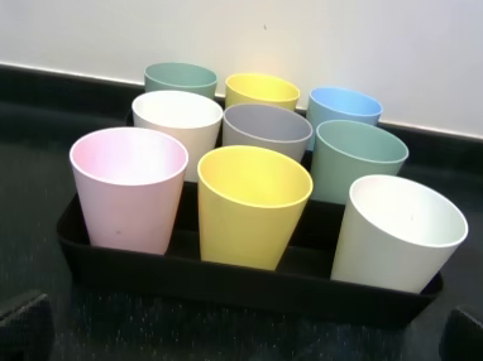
the pink cup seen at column 130, row 188 grasp width: 6.6 centimetres
the pink cup seen at column 130, row 188 z distance from camera: 24.1 centimetres
sensor-to-black tray seen at column 248, row 293 distance: 27.6 centimetres
